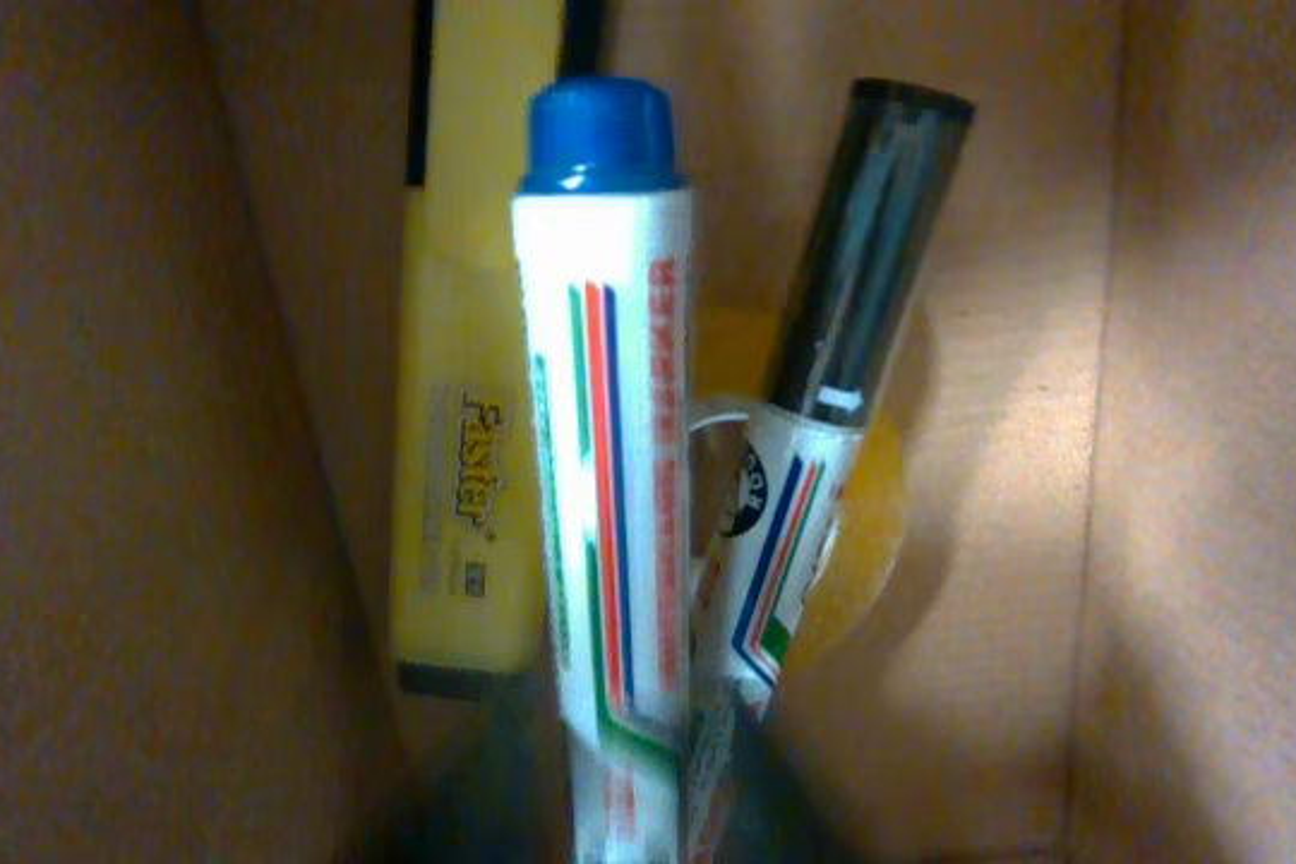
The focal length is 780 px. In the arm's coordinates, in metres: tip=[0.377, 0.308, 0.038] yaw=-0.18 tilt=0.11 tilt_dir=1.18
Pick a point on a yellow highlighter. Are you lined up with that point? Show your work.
Yellow highlighter: pixel (466, 550)
Spot straight below the gripper: (625, 715)
Error right in the image ≈ -0.024 m
Error up in the image ≈ 0.005 m
Image right, in the arm's axes = (cos(yaw), sin(yaw)) = (cos(-0.18), sin(-0.18)) = (0.984, -0.179)
Image up, in the arm's axes = (-sin(yaw), cos(yaw)) = (0.179, 0.984)
Move = error right · image right + error up · image up = -0.024 · (0.984, -0.179) + 0.005 · (0.179, 0.984) = (-0.023, 0.009) m
Goal = tip + move = (0.377, 0.308) + (-0.023, 0.009) = (0.354, 0.317) m
Length of the move = √((-0.023)² + 0.009²) = 0.025 m
Lined up (within 0.02 m)? 0.025 ≥ 0.02, so no
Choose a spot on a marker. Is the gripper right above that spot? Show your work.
Marker: pixel (908, 121)
Spot straight below the gripper: (625, 715)
Error right in the image ≈ 0.026 m
Error up in the image ≈ 0.068 m
Image right, in the arm's axes = (cos(yaw), sin(yaw)) = (cos(-0.18), sin(-0.18)) = (0.984, -0.179)
Image up, in the arm's axes = (-sin(yaw), cos(yaw)) = (0.179, 0.984)
Move = error right · image right + error up · image up = 0.026 · (0.984, -0.179) + 0.068 · (0.179, 0.984) = (0.038, 0.062) m
Goal = tip + move = (0.377, 0.308) + (0.038, 0.062) = (0.415, 0.370) m
Length of the move = √(0.038² + 0.062²) = 0.073 m
Lined up (within 0.02 m)? 0.073 ≥ 0.02, so no
